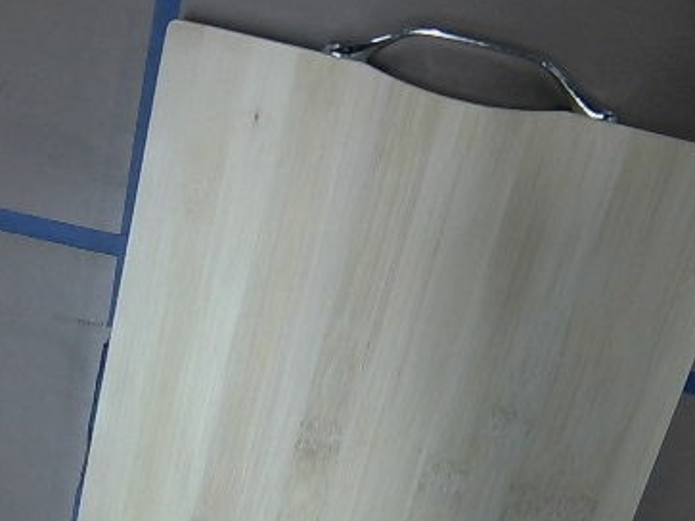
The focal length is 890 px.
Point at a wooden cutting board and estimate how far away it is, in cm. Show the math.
Location: (412, 416)
Edges: (106, 366), (641, 495)
Apparent span = sqrt((641 - 106)**2 + (495 - 366)**2) = 550 px
Physical span ~ 24.1 cm
Depth = focal length * physical span / apparent span = 890 * 24.1 / 550 = 39.0 cm
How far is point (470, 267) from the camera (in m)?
0.37
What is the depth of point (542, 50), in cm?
35.2
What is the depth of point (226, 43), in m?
0.36
